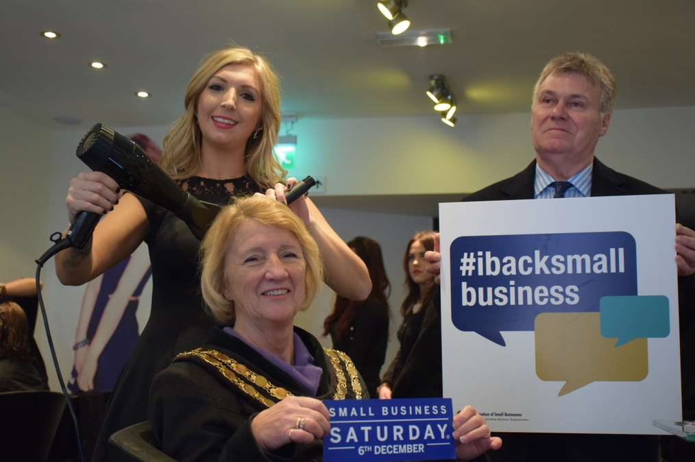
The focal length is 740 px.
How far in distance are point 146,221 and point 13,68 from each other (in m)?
4.84

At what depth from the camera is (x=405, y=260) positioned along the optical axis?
185 inches

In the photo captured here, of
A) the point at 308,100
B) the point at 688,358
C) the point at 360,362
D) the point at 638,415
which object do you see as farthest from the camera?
the point at 308,100

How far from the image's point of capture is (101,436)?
1.69m

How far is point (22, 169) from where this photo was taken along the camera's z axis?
24.1ft

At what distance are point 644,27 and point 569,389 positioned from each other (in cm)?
399

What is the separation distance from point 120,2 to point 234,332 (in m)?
3.67

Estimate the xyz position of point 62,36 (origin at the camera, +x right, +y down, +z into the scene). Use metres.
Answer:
(-2.03, -1.38, 5.27)

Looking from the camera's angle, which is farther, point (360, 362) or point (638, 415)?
point (360, 362)

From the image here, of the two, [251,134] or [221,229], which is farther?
[251,134]

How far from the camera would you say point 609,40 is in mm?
5164

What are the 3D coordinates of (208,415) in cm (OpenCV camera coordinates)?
(-26, 34, 138)

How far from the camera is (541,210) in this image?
168cm

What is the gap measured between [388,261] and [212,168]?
6.05m

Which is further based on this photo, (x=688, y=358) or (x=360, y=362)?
(x=360, y=362)

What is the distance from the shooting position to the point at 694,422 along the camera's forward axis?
144 centimetres

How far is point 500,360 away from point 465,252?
10.0 inches

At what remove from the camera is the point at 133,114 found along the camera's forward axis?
23.9 feet

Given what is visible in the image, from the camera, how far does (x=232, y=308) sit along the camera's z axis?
5.50ft

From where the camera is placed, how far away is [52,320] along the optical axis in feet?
25.3

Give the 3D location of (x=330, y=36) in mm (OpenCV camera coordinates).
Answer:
(-117, -1357, 5184)

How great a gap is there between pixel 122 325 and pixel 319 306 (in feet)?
6.73

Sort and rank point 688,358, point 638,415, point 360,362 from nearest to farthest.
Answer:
point 638,415
point 688,358
point 360,362
